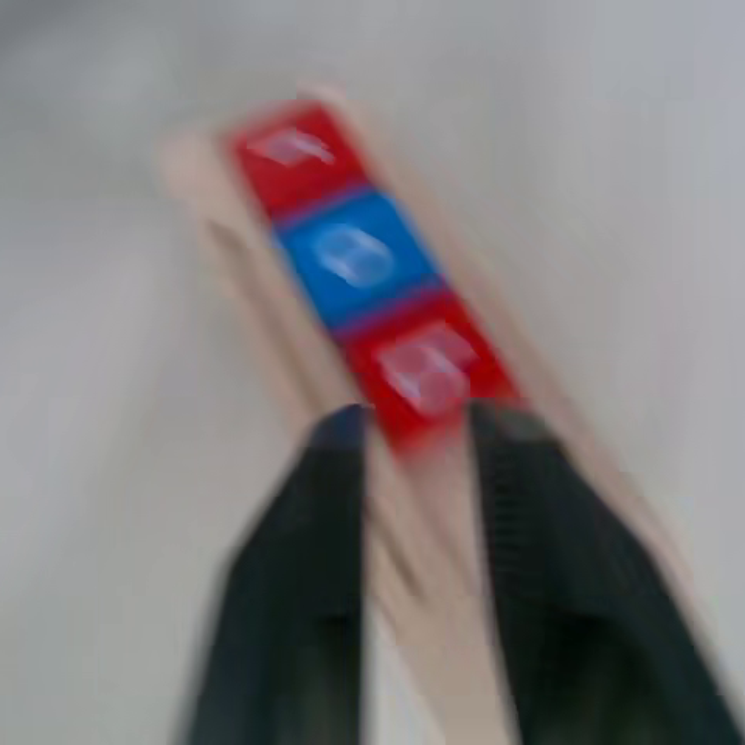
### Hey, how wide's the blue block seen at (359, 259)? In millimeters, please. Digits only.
30

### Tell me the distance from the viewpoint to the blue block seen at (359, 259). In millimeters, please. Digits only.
151

